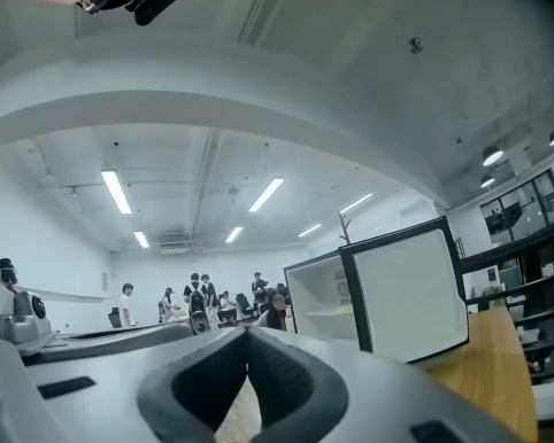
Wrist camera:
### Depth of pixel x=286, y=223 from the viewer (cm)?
About 561.6 centimetres.

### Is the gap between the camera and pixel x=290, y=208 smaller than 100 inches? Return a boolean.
False

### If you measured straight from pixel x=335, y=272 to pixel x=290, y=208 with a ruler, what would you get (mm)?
About 4505 millimetres.

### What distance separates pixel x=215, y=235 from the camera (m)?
About 5.179 metres.

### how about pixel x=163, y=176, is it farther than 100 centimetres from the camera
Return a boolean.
True

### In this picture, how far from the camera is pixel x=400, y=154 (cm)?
About 227.4 centimetres.

